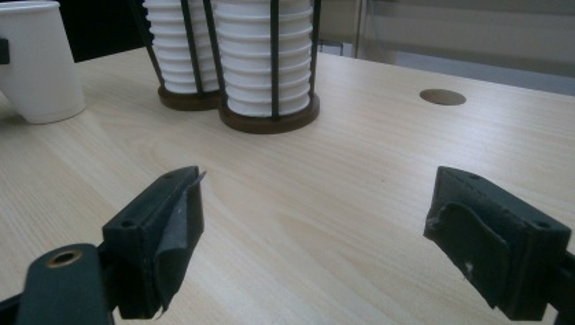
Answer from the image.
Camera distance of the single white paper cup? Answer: 11.1 inches.
